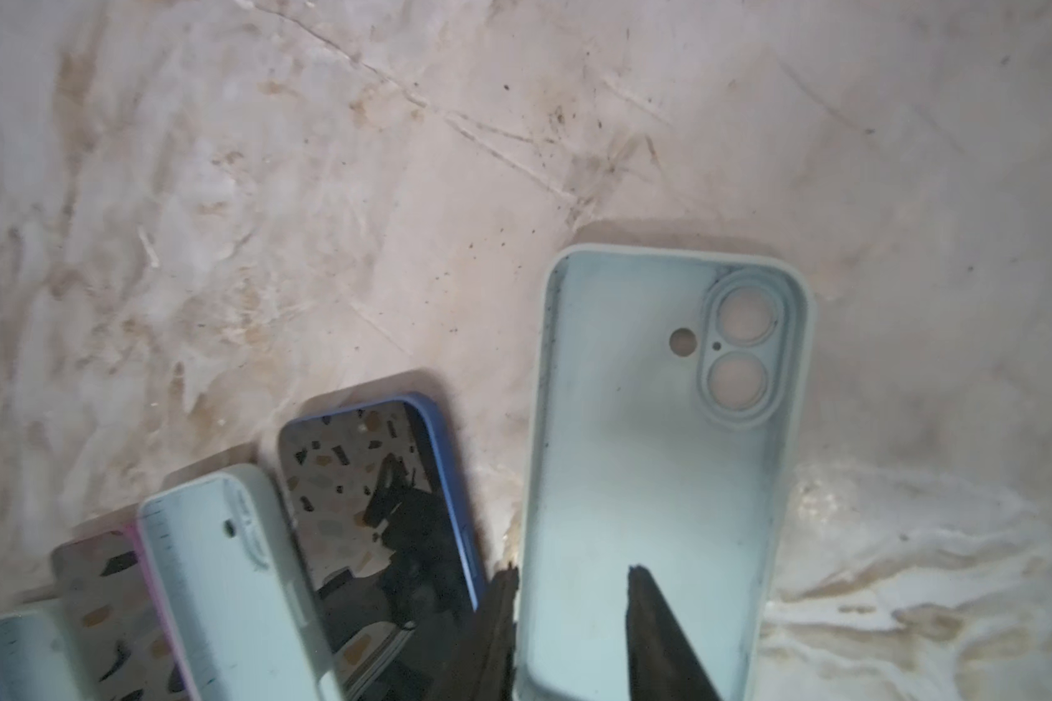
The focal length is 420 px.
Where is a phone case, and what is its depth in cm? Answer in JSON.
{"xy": [662, 437], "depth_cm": 13.0}
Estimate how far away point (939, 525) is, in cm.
11.3
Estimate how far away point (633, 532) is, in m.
0.136
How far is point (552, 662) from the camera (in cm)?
14.9
